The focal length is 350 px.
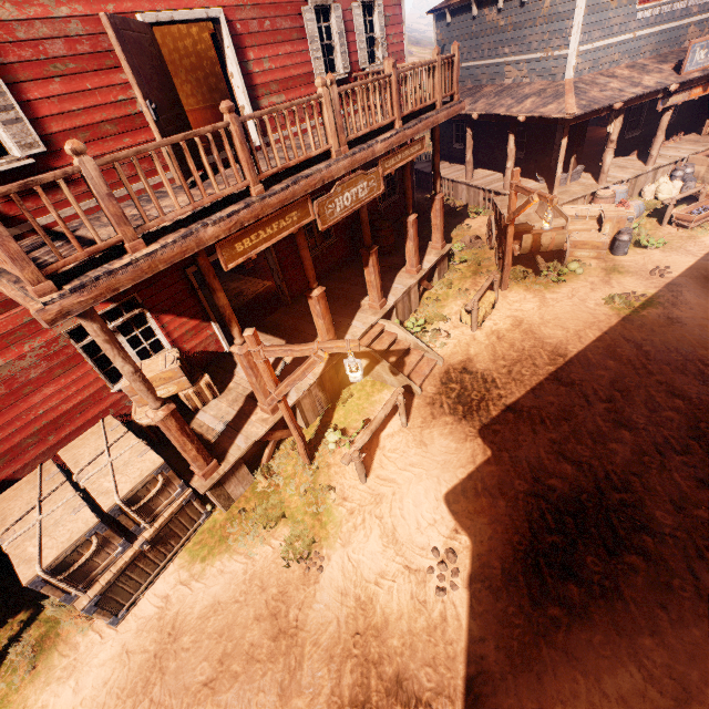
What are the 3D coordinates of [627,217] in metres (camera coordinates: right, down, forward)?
(8.76, -4.39, 11.38)

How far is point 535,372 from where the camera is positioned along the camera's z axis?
809 cm

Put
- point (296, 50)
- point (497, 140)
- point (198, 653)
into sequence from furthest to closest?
point (497, 140), point (296, 50), point (198, 653)

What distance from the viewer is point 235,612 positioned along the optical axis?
547cm

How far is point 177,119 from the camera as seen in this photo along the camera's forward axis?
644 cm

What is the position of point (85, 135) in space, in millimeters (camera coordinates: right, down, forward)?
(-4426, -3604, 5840)

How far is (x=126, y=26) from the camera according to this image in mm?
5273

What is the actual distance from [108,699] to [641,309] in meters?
13.0

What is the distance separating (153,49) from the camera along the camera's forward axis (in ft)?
19.6

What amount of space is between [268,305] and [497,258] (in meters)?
7.57

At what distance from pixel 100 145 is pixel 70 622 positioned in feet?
25.2

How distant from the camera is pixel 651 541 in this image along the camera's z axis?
521cm

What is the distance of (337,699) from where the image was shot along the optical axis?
4.51 metres

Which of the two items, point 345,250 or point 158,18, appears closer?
point 158,18

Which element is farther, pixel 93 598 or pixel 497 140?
pixel 497 140

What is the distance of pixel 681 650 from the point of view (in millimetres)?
4309

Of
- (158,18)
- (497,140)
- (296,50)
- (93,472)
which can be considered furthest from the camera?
(497,140)

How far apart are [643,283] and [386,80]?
870cm

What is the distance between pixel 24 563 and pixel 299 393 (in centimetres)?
466

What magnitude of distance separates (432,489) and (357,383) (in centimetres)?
324

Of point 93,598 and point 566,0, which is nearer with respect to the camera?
point 93,598

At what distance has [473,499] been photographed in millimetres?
6145

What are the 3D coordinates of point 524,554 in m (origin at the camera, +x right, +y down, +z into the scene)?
(2.58, 3.03, 5.38)
